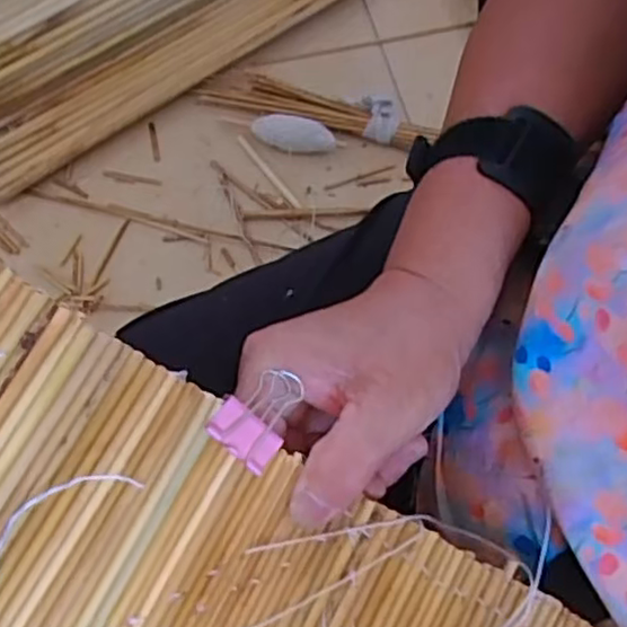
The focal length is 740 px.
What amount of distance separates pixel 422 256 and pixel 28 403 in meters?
0.165

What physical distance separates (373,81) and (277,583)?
0.710 m

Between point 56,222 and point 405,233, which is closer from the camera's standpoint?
point 405,233

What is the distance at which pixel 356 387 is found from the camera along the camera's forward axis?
26.8 cm

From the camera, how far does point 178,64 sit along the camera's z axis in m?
0.785

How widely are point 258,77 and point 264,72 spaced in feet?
0.113

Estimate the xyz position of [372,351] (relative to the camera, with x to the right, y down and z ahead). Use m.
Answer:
(0.020, 0.014, 0.272)

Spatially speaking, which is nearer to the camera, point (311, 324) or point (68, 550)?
point (68, 550)

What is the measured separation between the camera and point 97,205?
75.7cm

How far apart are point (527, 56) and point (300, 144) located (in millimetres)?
490

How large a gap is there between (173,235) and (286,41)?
264 mm

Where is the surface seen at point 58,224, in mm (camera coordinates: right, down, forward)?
(-272, -94, 748)

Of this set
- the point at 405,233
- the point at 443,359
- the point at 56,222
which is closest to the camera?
the point at 443,359

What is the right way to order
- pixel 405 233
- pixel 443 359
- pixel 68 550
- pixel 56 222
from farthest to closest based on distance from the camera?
pixel 56 222 > pixel 405 233 > pixel 443 359 > pixel 68 550

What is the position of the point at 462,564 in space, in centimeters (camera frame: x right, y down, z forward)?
(5.3, 9.2, 27.9)

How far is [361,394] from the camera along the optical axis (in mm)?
265

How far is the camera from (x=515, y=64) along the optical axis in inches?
12.90

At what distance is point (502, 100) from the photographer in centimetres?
32.4

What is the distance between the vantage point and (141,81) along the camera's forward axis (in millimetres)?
775

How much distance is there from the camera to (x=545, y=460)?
0.995 ft

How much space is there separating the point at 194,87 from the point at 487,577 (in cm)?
63.9

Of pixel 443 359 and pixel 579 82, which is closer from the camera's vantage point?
pixel 443 359

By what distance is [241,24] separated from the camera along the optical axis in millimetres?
815
